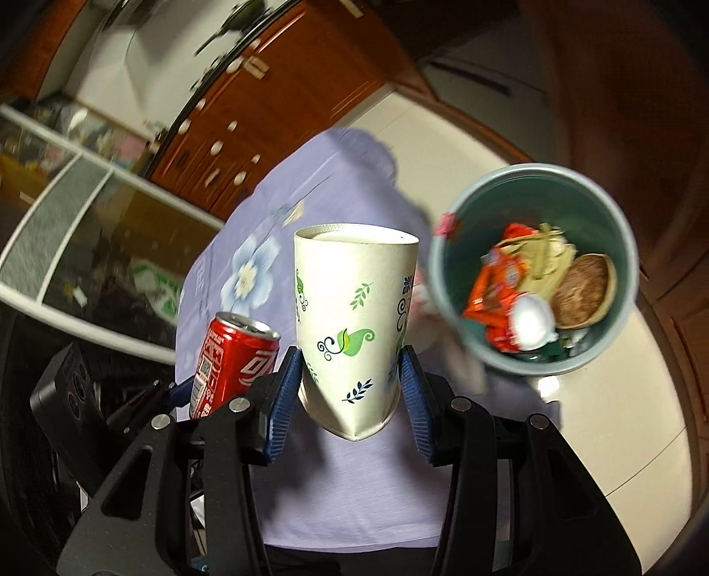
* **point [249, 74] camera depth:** 36.3 inches.
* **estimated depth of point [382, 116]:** 47.0 inches.
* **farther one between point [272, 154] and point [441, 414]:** Point [272, 154].
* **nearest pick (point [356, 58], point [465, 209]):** Point [465, 209].
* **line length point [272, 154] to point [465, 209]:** 52.2 inches.
